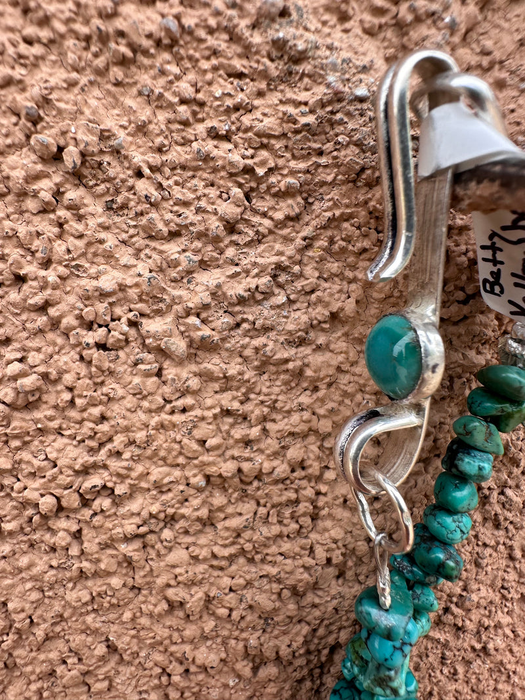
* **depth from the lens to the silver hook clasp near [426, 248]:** 42 mm
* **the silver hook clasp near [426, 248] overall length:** 44 mm
